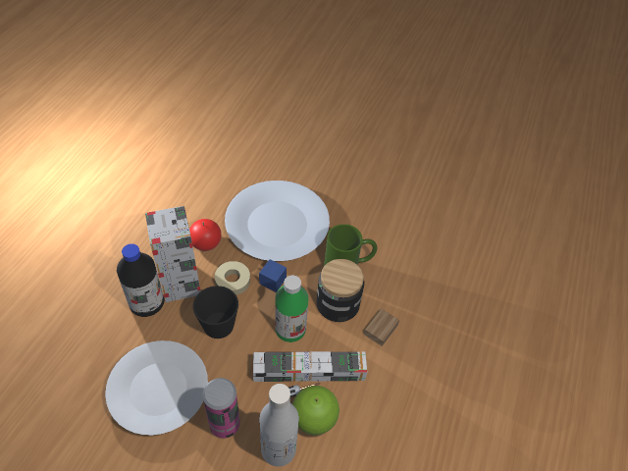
Compute the depth of the box at (173, 252) in camera coordinates. Answer in millimeters. Leave out the unit.
1086
Compute the depth of the mug at (346, 241) in camera coordinates. Answer in millimeters. Leave out the unit.
1249
Compute the depth of the plate at (277, 221) in camera coordinates. Answer in millimeters. Leave out the unit.
1339
Compute the depth of the point at (279, 445) in camera coordinates. Answer in millimeters. Leave out the unit.
937
Compute the depth of the point at (276, 257) in camera coordinates. Answer in millimeters. Leave out the unit.
1261
Compute the depth of the point at (539, 282) in camera coordinates. Answer in millimeters. Leave out the unit.
1280
